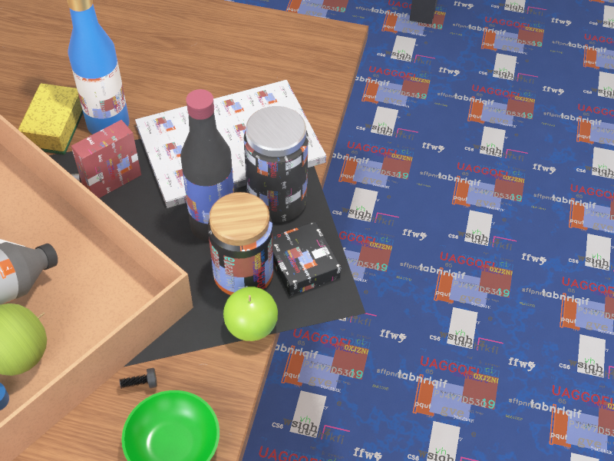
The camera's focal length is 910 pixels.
### how far away is the bowl @ 171,429 from the camera in this shot
(in m)
1.019

### Estimate the distance between the camera and the sponge @ 52,117. (in m)
1.242

### camera distance: the point at 66,94 less than the point at 203,409?
No

### Say the depth of the box @ 304,259. (in m)
1.129

### I'd like the distance from the camera to the point at 82,316. (in m)
1.102

